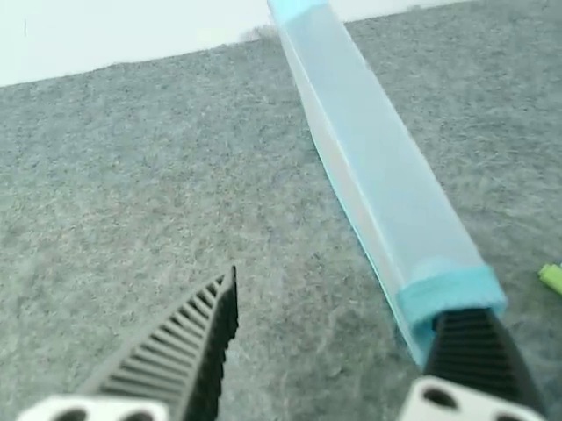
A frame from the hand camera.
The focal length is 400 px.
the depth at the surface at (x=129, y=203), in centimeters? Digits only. 26.8
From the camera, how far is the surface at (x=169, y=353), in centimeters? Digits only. 8.9
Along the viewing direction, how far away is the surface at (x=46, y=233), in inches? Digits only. 10.4
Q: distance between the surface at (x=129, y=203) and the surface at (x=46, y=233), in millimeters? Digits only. 57
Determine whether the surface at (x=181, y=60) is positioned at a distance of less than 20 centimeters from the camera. no
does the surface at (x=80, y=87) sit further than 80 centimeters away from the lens no
